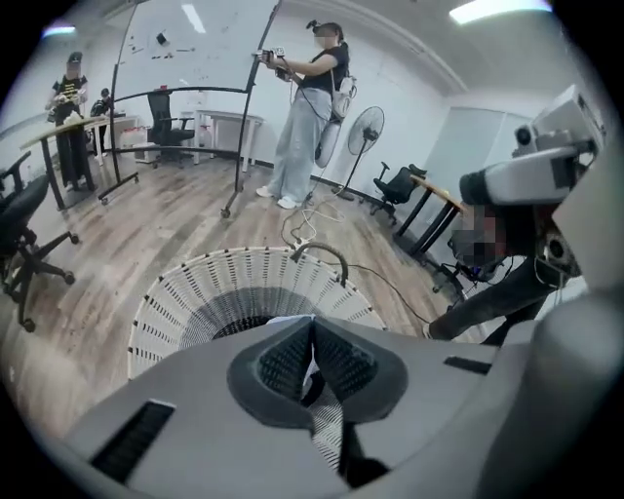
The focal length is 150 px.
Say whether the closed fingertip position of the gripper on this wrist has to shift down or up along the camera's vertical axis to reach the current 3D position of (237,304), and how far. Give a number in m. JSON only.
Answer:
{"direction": "down", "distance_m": 0.103}

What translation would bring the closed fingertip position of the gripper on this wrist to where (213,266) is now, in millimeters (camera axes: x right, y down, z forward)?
(-204, -18, 145)

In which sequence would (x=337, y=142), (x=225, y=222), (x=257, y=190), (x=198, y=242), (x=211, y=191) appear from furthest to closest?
1. (x=337, y=142)
2. (x=257, y=190)
3. (x=211, y=191)
4. (x=225, y=222)
5. (x=198, y=242)

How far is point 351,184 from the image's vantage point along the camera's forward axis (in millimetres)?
2702

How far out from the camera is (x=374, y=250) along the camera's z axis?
4.339 feet

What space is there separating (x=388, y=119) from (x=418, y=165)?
1.084 meters

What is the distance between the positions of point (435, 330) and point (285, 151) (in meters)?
1.869

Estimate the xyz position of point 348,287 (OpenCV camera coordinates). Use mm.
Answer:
(70, 81, 289)

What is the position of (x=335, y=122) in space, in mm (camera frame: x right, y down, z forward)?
(202, -1155, 1104)

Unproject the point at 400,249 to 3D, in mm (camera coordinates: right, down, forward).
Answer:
(994, 20, 1559)

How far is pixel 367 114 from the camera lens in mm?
1723

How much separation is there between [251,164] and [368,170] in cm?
211.8

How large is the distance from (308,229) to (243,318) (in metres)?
0.880

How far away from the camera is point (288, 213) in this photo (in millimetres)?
1274

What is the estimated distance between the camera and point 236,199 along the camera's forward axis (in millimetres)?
1191

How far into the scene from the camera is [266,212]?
1165 mm

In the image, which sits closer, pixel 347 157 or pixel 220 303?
pixel 220 303

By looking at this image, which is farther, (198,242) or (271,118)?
(271,118)

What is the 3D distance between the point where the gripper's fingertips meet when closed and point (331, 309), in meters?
0.257

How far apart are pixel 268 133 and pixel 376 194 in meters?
2.327

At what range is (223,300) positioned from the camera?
12.89 inches

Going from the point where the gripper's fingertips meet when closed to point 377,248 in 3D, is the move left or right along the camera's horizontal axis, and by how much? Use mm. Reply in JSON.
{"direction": "right", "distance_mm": 624}

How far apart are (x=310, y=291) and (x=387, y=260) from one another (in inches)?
44.69

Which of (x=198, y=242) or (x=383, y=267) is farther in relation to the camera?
(x=383, y=267)

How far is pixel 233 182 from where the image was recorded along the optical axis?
1.445 m

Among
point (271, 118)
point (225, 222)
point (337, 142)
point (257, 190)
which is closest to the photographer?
point (225, 222)

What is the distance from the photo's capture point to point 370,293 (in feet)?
2.908
